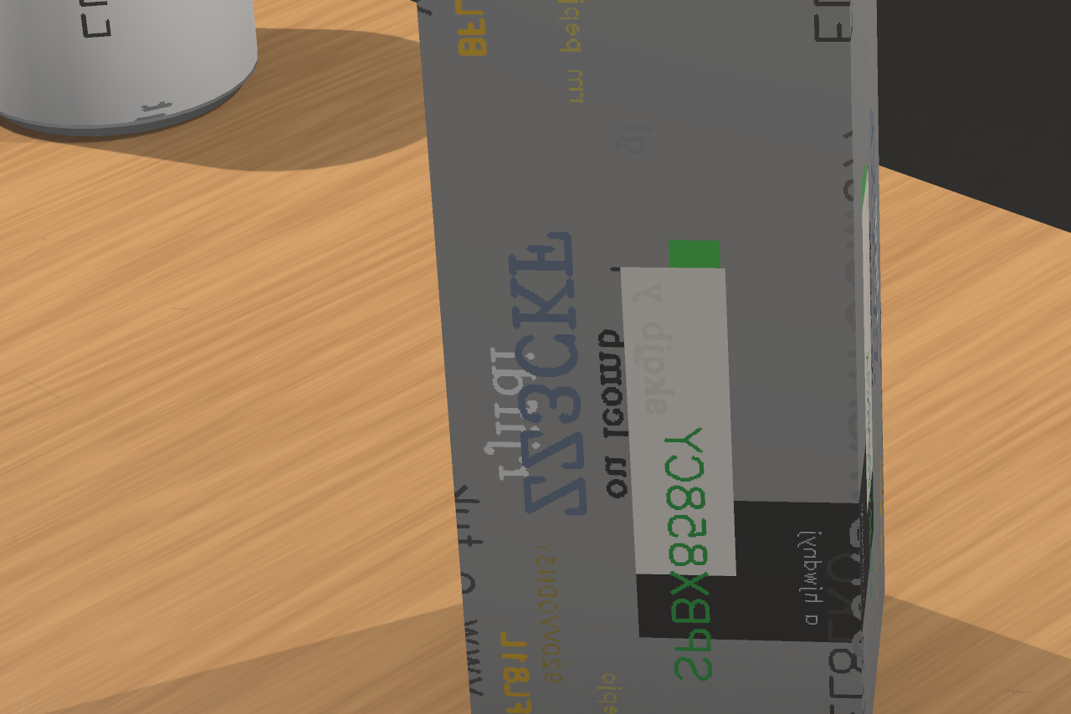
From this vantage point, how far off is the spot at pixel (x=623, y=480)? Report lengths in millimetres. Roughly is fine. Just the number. 648
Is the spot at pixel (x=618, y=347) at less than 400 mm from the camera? no
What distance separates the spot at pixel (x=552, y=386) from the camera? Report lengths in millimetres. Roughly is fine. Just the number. 641
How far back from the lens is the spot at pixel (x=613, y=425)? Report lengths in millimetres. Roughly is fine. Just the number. 643
